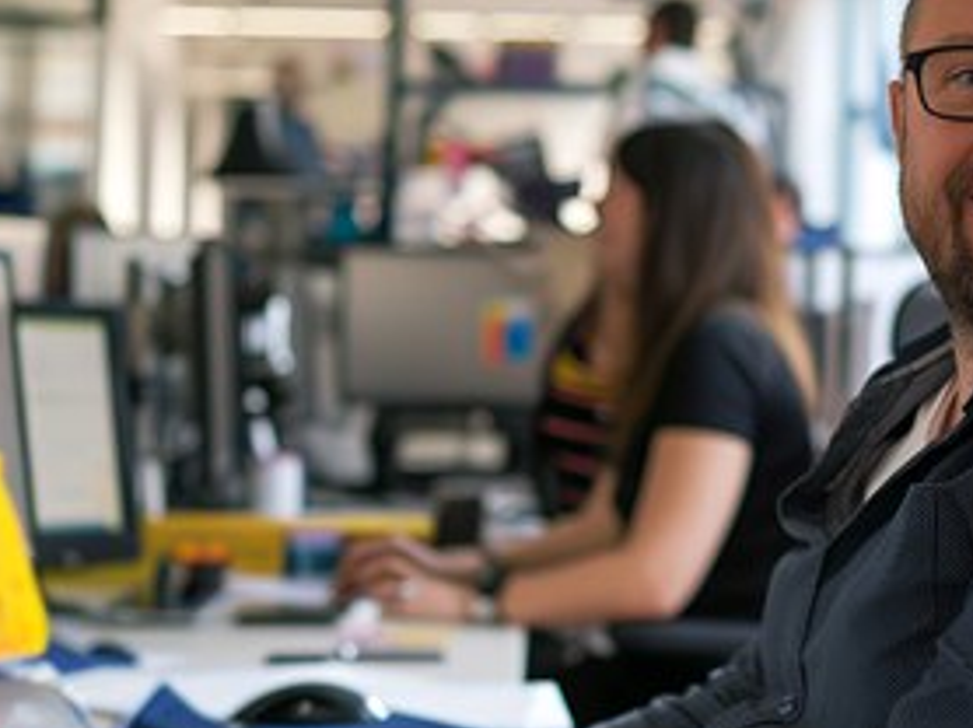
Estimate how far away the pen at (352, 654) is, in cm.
300.8
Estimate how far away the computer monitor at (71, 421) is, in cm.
316.6
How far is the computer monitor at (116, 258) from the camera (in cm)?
512.9
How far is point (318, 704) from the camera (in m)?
2.385
